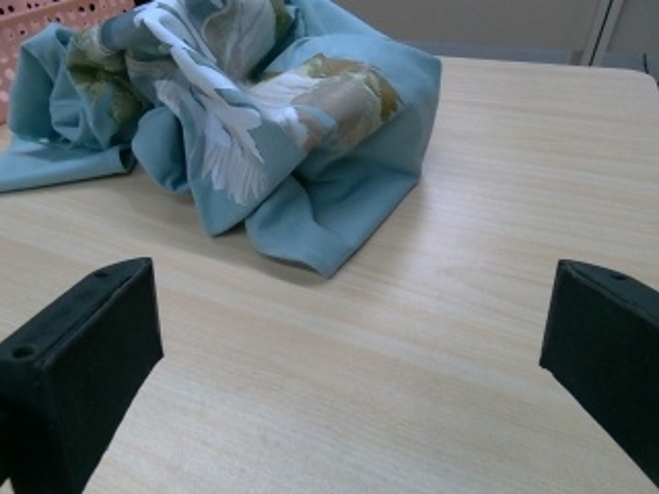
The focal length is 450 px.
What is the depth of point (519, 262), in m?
0.237
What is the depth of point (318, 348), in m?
0.202
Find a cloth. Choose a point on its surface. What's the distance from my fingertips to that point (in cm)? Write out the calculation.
Where the fingertips would meet: pixel (345, 273), depth ≈ 11.2 cm
Cloth: pixel (285, 87), depth ≈ 25.7 cm
Forward = object depth - fingertip depth = 25.7 - 11.2 = 14.5 cm
Right of the fingertips ≈ -2.3 cm
Down from the fingertips ≈ -9.8 cm
Total distance = sqrt(forward^2 + right^2 + down^2) = sqrt(14.5^2 + (-2.3)^2 + (-9.8)^2) = 17.7 cm
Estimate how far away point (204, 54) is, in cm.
24.3
